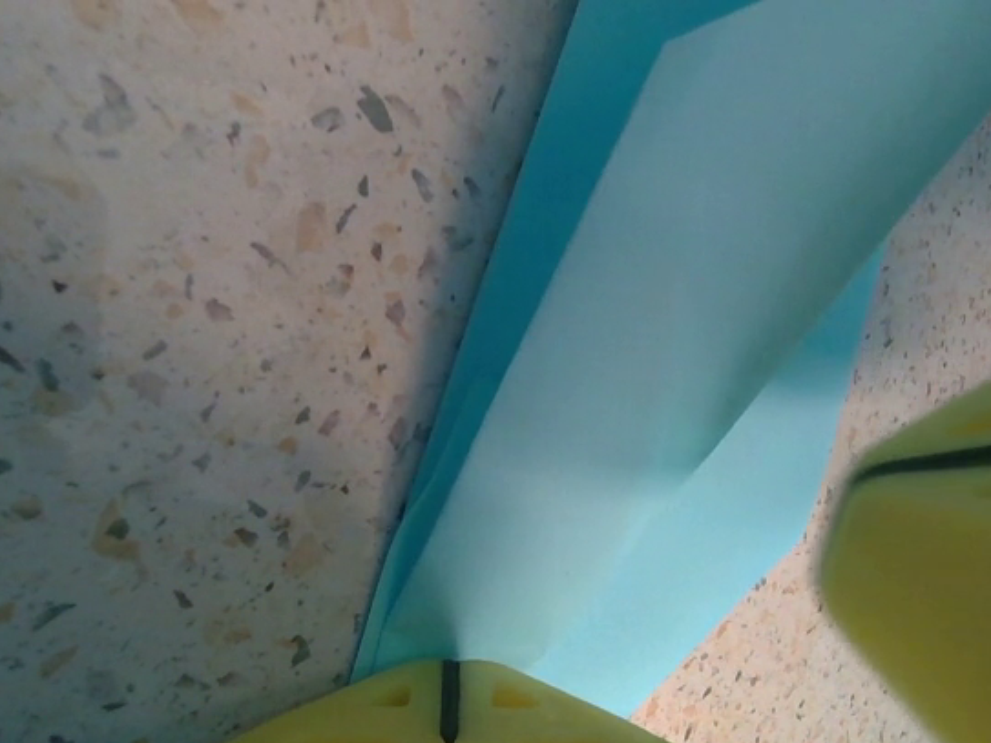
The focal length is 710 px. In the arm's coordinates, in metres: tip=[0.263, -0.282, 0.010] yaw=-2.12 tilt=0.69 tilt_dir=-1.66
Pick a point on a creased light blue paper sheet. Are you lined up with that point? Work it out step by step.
Creased light blue paper sheet: at (626, 457)
Spot straight below the gripper: (439, 689)
Offset right in the image ≈ 0.026 m
Offset up in the image ≈ 0.030 m
Image right, in the arm's axes = (cos(yaw), sin(yaw)) = (cos(-2.12), sin(-2.12)) = (-0.522, -0.853)
Image up, in the arm's axes = (-sin(yaw), cos(yaw)) = (0.853, -0.522)
Move = offset right × image right + offset up × image up = 0.026 × (-0.522, -0.853) + 0.030 × (0.853, -0.522) = (0.012, -0.038) m
New position = tip + move = (0.263, -0.282) + (0.012, -0.038) = (0.275, -0.320) m
Length of the move = √(0.012² + (-0.038)²) = 0.040 m
Lined up (within 0.02 m)? 0.040 ≥ 0.02, so no
